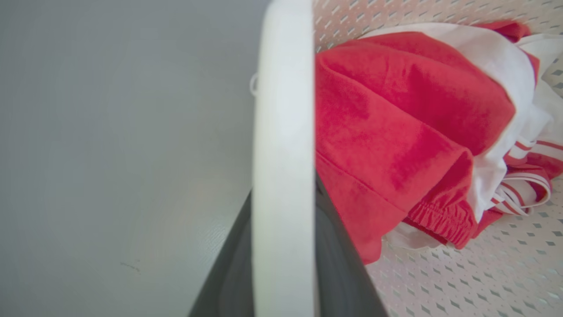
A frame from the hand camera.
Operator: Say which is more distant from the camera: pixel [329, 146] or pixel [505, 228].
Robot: pixel [505, 228]
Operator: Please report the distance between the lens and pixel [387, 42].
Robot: 4.8 inches
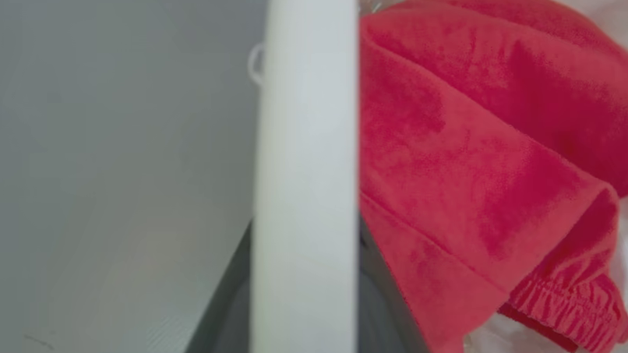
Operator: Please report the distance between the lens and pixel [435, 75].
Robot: 4.5 inches
